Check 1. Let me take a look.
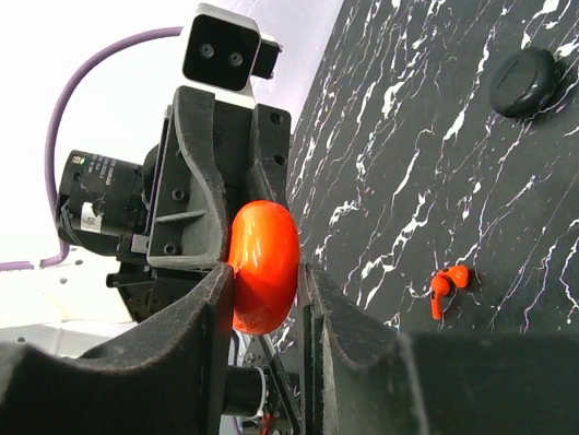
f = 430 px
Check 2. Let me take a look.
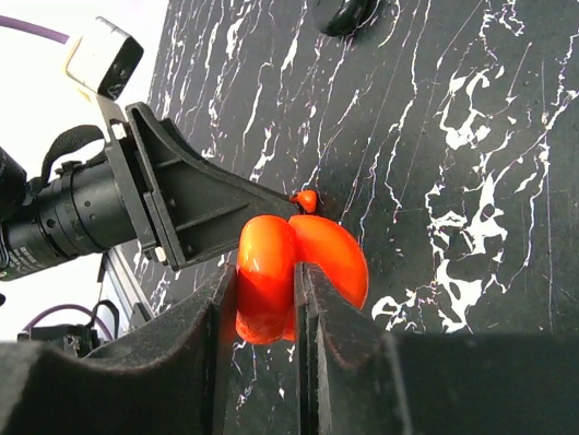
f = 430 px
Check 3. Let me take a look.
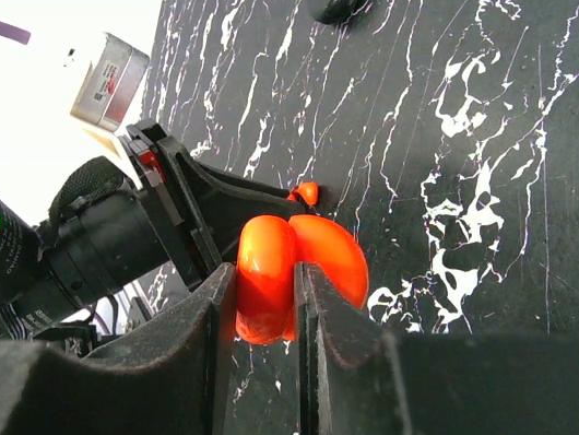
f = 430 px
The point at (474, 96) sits 22 centimeters from the camera.
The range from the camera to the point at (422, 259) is 23 centimeters.
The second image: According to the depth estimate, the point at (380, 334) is 8 centimeters from the camera.
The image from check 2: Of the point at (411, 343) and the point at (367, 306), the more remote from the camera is the point at (367, 306).
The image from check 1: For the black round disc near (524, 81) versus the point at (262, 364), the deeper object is the point at (262, 364).
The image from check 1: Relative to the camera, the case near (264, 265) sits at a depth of 14 centimeters.
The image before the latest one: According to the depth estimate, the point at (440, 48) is 25 centimeters from the camera.
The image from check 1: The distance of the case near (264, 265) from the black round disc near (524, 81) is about 25 centimeters.
